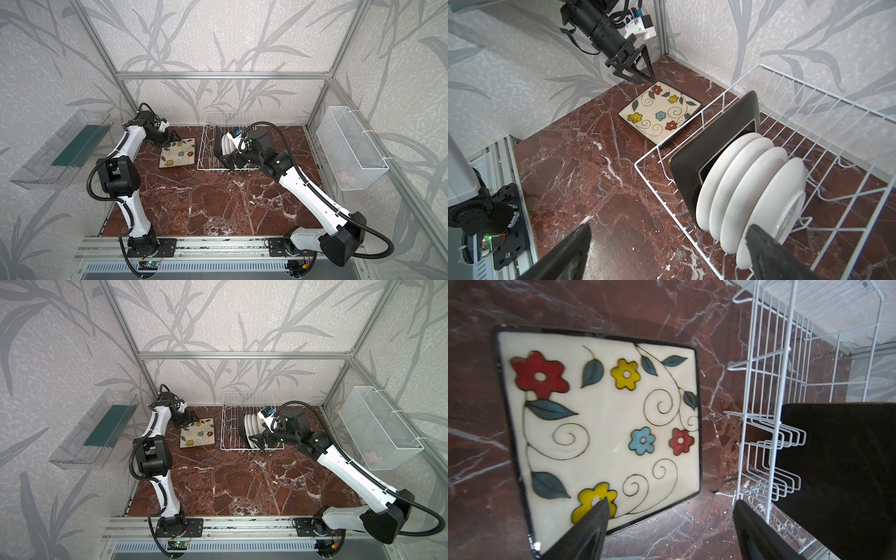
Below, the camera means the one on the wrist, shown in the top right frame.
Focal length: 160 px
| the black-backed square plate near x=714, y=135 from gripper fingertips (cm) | 17.3 |
